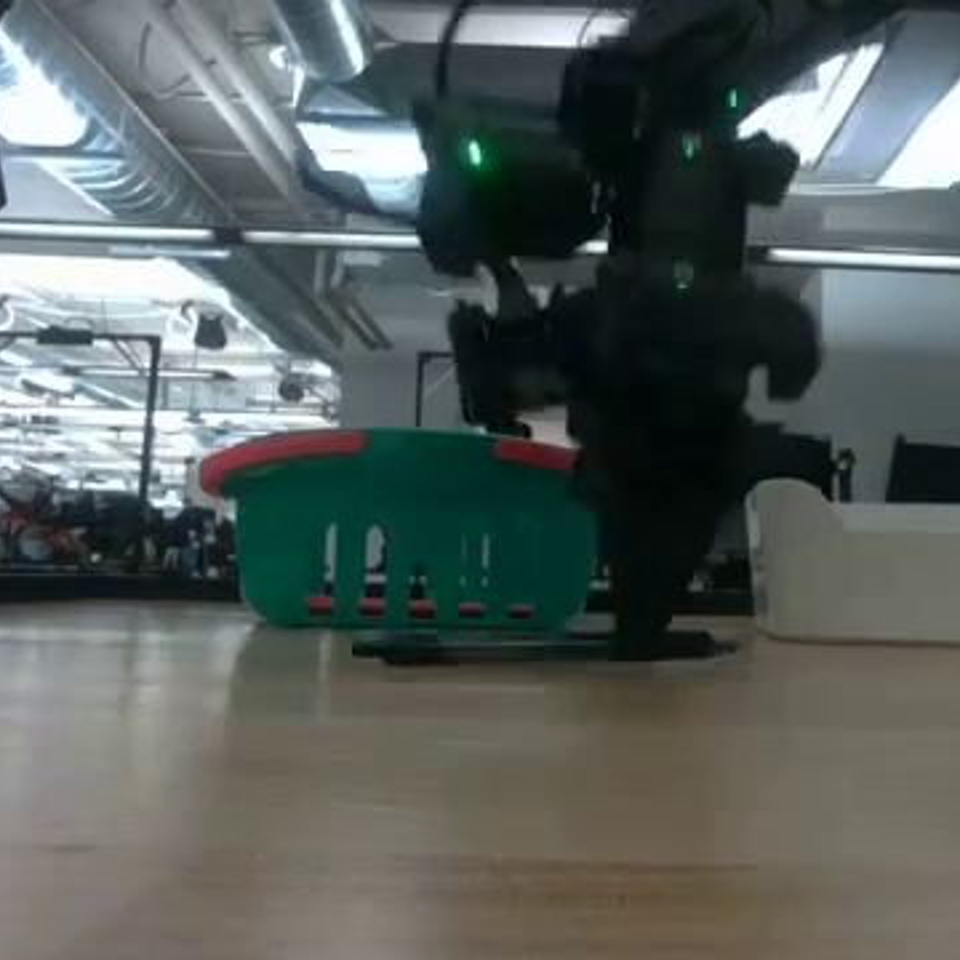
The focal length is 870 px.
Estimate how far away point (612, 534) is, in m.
0.330
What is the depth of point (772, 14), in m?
0.344
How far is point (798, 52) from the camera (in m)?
0.368
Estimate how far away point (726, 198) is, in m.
0.343
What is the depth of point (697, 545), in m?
0.306
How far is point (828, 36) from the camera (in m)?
0.380
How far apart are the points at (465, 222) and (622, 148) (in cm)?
7.3
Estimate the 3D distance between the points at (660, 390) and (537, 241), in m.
0.090
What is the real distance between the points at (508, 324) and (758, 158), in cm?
13.9
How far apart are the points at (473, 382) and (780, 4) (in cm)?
19.6
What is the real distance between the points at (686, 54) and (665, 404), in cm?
14.3
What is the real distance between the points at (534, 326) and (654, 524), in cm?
8.1
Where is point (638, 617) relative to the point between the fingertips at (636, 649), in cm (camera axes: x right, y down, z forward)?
0.1, -1.3, -0.7
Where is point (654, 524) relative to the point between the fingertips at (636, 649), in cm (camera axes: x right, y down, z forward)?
0.6, -4.5, -0.3
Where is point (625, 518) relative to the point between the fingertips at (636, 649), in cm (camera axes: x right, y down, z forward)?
-0.4, -4.7, -0.7
